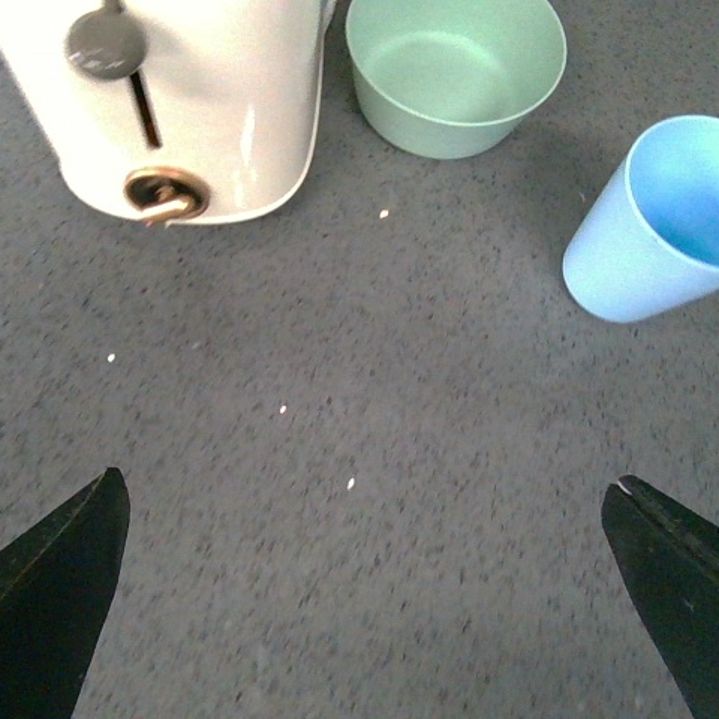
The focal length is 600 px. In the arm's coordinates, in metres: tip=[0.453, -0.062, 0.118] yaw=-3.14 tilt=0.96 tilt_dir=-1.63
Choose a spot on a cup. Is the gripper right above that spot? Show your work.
Cup: pixel (686, 220)
Spot straight below the gripper: (282, 587)
Gap right in the picture ~ 0.195 m
Gap up in the picture ~ 0.176 m
Picture right, in the arm's axes = (cos(yaw), sin(yaw)) = (cos(-3.14), sin(-3.14)) = (-1.000, -0.002)
Picture up, in the arm's axes = (-sin(yaw), cos(yaw)) = (0.002, -1.000)
Move = gap right * picture right + gap up * picture up = 0.195 * (-1.000, -0.002) + 0.176 * (0.002, -1.000) = (-0.195, -0.176) m
Target = tip + move = (0.453, -0.062) + (-0.195, -0.176) = (0.258, -0.238) m
Distance to move = sqrt((-0.195)**2 + (-0.176)**2) = 0.263 m
Lined up (within 0.02 m)? 0.263 >= 0.02, so no
